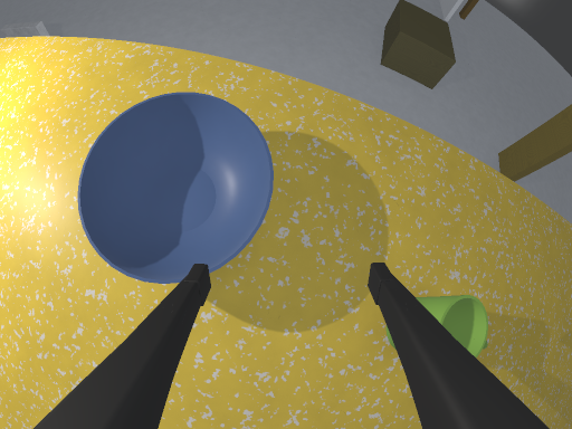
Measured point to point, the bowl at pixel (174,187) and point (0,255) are 28.4 centimetres apart.
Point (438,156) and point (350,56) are 146.4 centimetres apart.
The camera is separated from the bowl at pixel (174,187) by 29.7 centimetres.
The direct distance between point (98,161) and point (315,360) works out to 31.2 centimetres.
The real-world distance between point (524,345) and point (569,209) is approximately 249.6 centimetres.
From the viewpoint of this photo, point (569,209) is 158.4 centimetres away.
